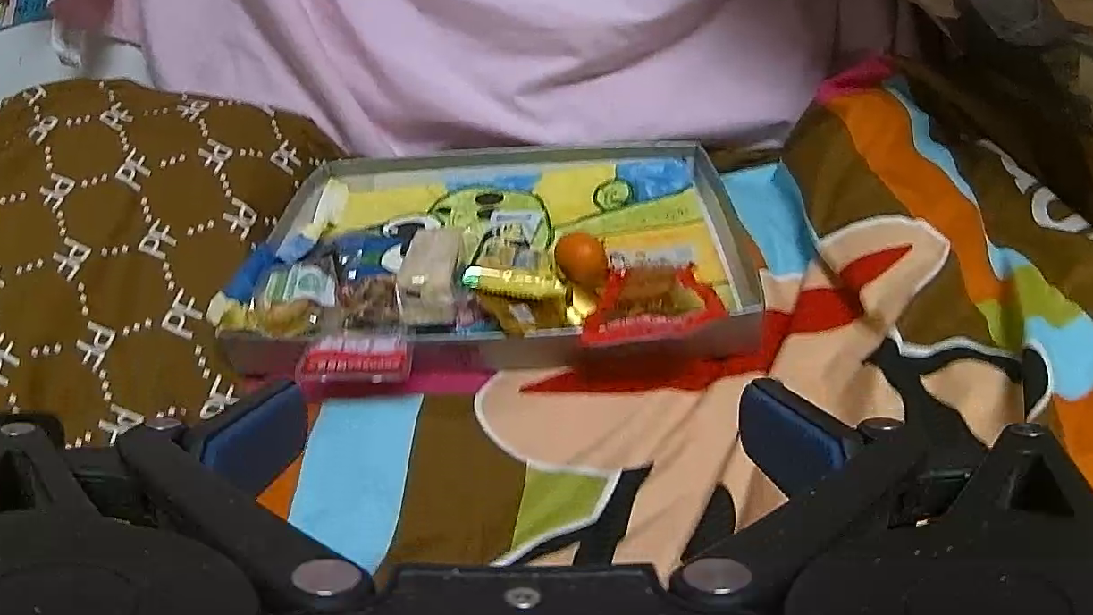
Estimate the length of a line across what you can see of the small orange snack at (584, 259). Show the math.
Real size ~ 4.0 cm
Edge pixels: (555, 245), (608, 272)
Apparent size = sqrt((608 - 555)**2 + (272 - 245)**2) = 59 px
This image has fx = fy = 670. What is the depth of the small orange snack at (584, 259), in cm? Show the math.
Distance from the camera = focal length * real size / apparent size = 670 * 4.0 / 59 = 45.4 cm
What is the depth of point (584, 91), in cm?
63.6
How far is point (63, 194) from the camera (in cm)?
45.1
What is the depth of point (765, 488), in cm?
28.8
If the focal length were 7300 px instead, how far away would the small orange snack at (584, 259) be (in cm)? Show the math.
Distance from the camera = focal length * real size / apparent size = 7300 * 4.0 / 59 = 494.9 cm
